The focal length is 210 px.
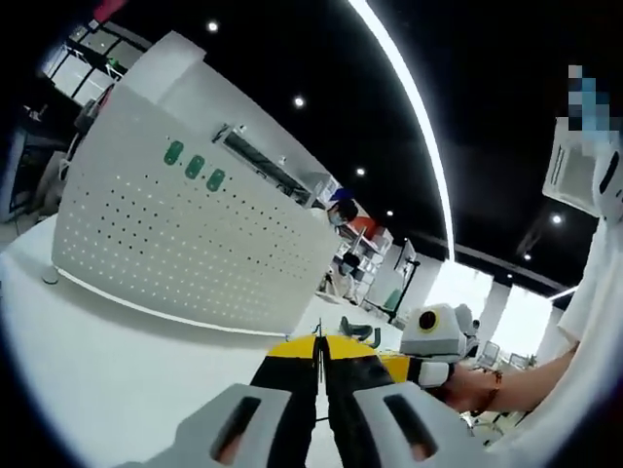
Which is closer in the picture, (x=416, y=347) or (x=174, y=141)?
(x=416, y=347)

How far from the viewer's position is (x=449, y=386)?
0.14m

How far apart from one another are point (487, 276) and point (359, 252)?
12.703 feet

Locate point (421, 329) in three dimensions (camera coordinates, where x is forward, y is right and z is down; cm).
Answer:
(19.8, 12.1, 10.3)

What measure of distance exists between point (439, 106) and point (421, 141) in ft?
2.35

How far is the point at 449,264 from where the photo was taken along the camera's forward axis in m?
5.01

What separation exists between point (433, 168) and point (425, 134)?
558mm

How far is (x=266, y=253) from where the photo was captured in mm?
481

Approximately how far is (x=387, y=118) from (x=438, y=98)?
0.80 m

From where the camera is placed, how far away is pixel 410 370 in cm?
12.0

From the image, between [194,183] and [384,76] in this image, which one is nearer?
[194,183]

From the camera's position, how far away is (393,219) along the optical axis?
5.02 metres

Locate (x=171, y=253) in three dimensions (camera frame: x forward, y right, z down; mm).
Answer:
(328, -280, 27)

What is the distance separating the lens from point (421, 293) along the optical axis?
16.641ft

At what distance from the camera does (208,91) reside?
1.92 m

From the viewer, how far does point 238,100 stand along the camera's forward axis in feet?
7.35

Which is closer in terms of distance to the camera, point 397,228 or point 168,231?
point 168,231
